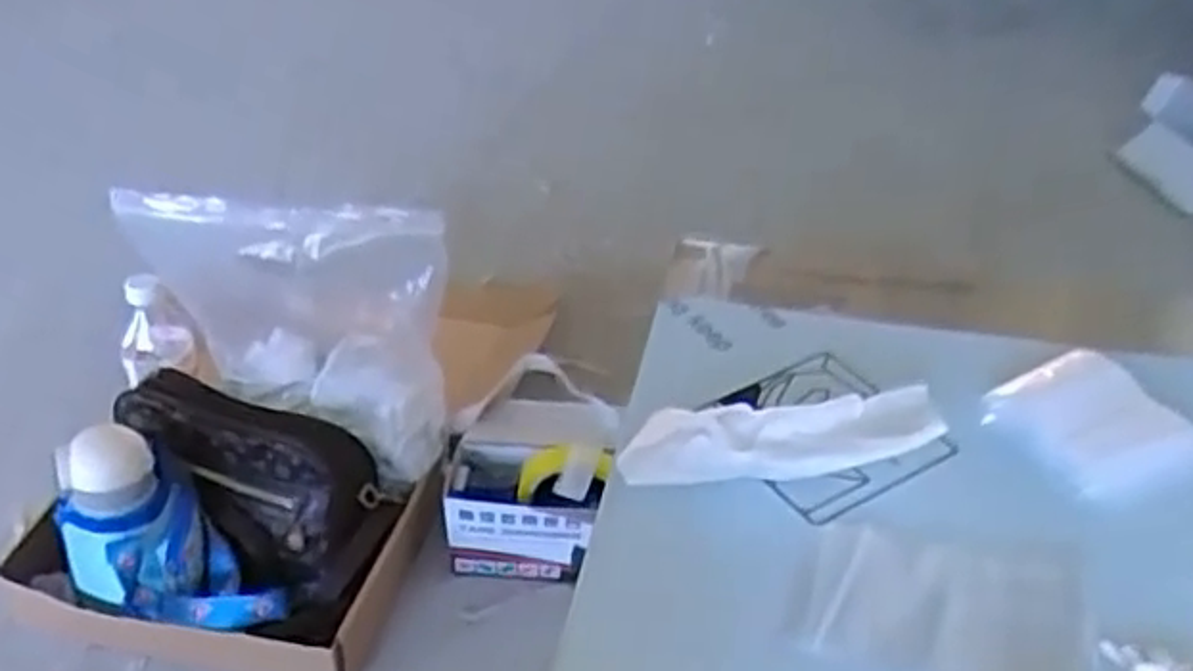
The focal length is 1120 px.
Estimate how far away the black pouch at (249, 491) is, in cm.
101.3
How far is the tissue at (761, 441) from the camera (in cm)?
51.3
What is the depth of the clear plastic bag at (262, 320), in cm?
103.4
